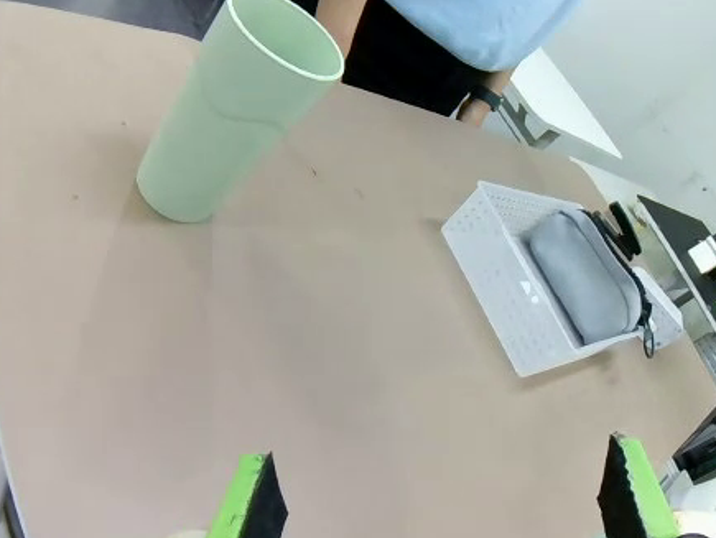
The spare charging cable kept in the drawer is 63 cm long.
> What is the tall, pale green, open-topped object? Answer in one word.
Cup
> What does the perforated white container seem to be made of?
White plastic
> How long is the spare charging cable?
The spare charging cable is 63 cm long.
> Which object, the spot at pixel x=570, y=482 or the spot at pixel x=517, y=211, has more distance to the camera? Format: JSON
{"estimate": "spot at pixel x=517, y=211"}
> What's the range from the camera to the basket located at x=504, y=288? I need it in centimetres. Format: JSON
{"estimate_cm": 60.2}
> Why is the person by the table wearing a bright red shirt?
The shirt isn't bright red; it's light blue.
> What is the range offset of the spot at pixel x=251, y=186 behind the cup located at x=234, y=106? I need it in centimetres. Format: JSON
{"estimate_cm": 15.5}
